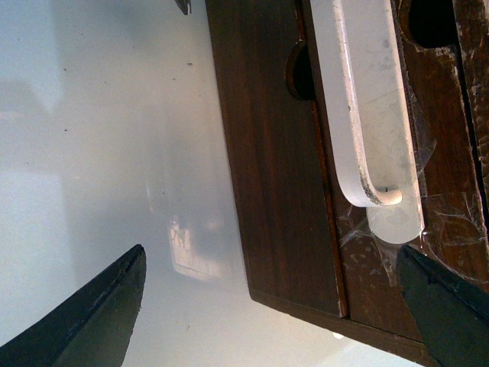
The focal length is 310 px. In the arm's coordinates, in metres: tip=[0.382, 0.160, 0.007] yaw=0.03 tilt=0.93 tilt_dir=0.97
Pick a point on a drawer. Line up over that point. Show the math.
Drawer: pixel (444, 130)
Going straight down, the gripper lands at: (113, 245)
Error right in the picture: about 0.079 m
Error up in the picture: about 0.055 m
Picture right, in the arm's axes = (cos(yaw), sin(yaw)) = (cos(0.03), sin(0.03)) = (1.000, 0.030)
Picture up, in the arm's axes = (-sin(yaw), cos(yaw)) = (-0.030, 1.000)
Move = error right * picture right + error up * picture up = 0.079 * (1.000, 0.030) + 0.055 * (-0.030, 1.000) = (0.077, 0.057) m
Target = tip + move = (0.382, 0.160) + (0.077, 0.057) = (0.459, 0.217) m
Distance to move = sqrt(0.077^2 + 0.057^2) = 0.096 m
Already lined up (within 0.02 m)? 0.096 >= 0.02, so no
